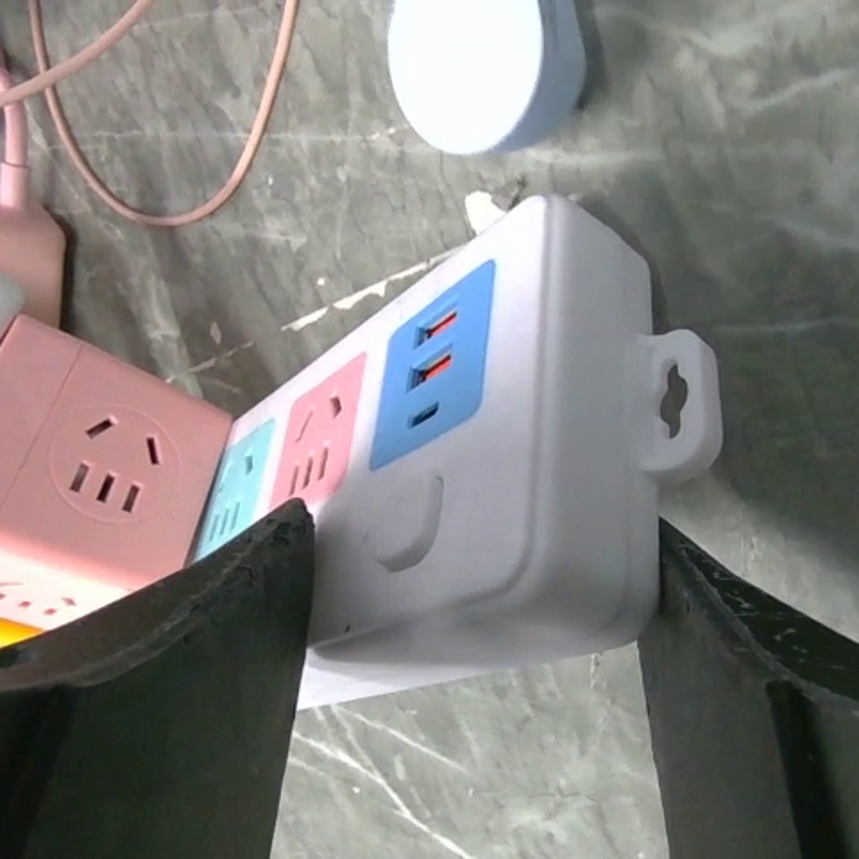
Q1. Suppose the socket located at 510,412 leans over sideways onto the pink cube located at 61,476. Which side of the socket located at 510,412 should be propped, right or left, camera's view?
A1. left

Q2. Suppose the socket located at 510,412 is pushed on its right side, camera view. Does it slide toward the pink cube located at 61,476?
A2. yes

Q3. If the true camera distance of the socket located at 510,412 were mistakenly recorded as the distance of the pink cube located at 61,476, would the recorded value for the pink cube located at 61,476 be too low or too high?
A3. too low

